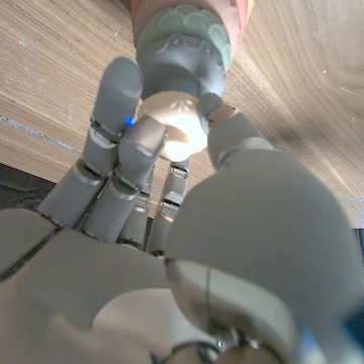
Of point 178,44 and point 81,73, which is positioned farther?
point 81,73

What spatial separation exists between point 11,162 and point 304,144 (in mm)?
631

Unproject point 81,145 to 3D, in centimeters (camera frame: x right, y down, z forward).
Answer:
(-19.7, -6.4, 41.7)

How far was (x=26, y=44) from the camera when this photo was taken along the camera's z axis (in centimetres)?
22.9

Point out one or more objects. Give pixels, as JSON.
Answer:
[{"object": "small cream disc", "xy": [170, 133]}]

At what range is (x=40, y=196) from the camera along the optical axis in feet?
1.937

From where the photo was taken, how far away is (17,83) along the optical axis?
28.0cm

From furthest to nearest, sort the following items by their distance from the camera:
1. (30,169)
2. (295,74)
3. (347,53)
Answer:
1. (30,169)
2. (295,74)
3. (347,53)

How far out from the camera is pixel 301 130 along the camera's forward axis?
32.7cm

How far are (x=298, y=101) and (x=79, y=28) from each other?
0.245 meters

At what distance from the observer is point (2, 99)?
0.312 meters

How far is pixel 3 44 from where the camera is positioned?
9.06 inches

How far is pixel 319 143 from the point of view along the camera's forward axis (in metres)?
0.351

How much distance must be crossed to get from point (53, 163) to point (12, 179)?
0.506 feet

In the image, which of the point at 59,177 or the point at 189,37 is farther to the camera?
the point at 59,177

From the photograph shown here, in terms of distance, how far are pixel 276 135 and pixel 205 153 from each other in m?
0.108

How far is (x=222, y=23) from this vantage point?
0.453 feet

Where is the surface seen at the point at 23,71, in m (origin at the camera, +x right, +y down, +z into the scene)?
(-0.199, -0.129, 0.261)
